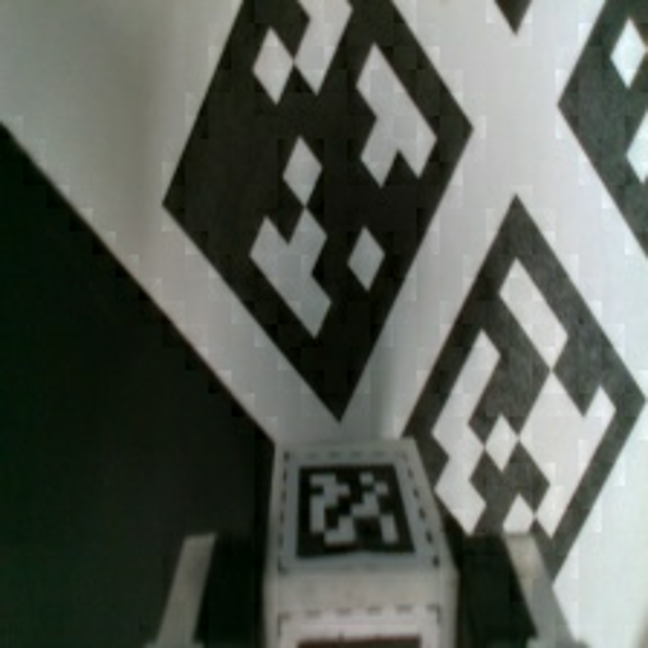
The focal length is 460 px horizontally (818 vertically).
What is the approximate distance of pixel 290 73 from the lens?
9.6cm

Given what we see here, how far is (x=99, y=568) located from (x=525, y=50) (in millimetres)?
117

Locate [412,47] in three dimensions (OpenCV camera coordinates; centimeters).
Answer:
(1.8, -3.3, 9.8)

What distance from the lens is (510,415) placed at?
0.371ft

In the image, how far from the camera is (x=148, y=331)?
0.101m

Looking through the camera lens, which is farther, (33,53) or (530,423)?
(530,423)

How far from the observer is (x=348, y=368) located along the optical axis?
107 millimetres

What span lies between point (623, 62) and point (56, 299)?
12.9cm

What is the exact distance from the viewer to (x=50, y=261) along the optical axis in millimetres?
97

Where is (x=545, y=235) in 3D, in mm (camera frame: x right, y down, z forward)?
(51, -11, 108)

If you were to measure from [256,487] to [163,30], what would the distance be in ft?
0.196

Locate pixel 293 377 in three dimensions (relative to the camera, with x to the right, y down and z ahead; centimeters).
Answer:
(-0.8, 0.8, 10.6)

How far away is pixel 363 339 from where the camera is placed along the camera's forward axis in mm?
106

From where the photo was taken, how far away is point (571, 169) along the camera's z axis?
0.106 m

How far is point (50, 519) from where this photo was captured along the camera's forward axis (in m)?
0.104

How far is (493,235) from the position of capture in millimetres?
106

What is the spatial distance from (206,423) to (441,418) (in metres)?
0.056

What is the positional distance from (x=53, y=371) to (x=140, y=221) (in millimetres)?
27

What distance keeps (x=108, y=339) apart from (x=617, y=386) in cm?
12.2
